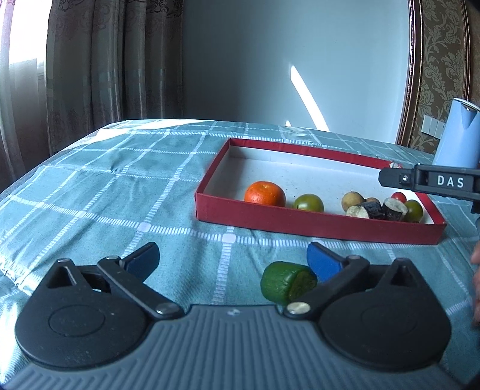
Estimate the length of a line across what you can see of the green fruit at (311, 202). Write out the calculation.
True size ≈ 3.1 cm
Endpoints: (294, 200), (323, 204)
Size in pixels = √((323 − 294)² + (204 − 200)²) = 29 px
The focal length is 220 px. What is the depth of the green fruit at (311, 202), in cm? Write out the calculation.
Distance from the camera = focal length × true size / size in pixels = 220 × 3.1 / 29 = 23.5 cm
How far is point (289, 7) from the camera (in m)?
0.827
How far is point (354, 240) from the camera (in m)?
0.210
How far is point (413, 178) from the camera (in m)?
0.145
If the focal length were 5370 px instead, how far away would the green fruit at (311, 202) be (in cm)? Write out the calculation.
Distance from the camera = focal length × true size / size in pixels = 5370 × 3.1 / 29 = 574.0 cm
